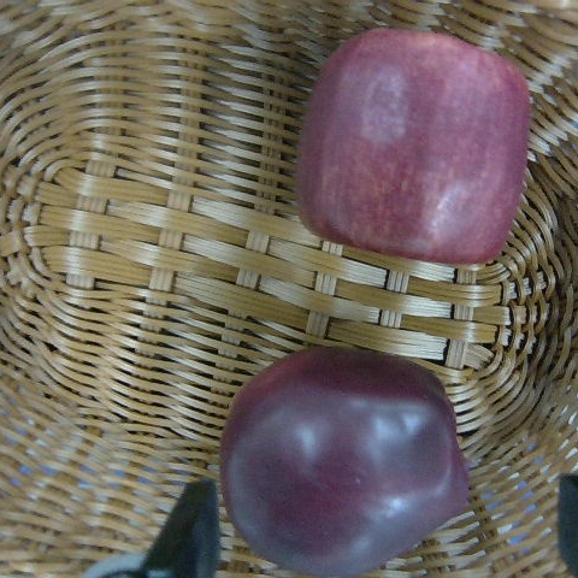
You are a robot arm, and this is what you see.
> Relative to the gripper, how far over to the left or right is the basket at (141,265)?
left by 3.7 in
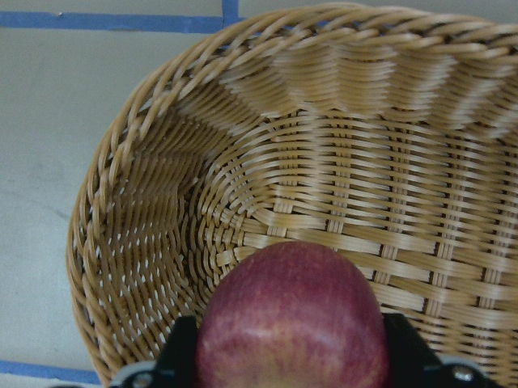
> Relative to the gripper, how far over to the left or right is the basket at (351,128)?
right by 1.6 in
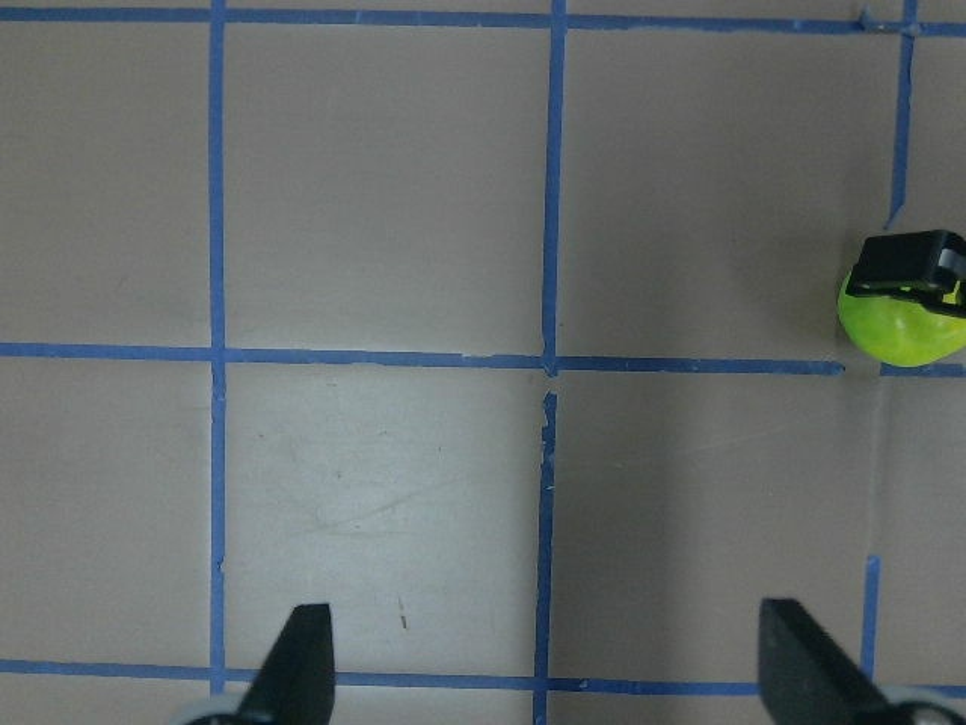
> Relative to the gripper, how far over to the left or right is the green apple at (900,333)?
right by 9.7 in
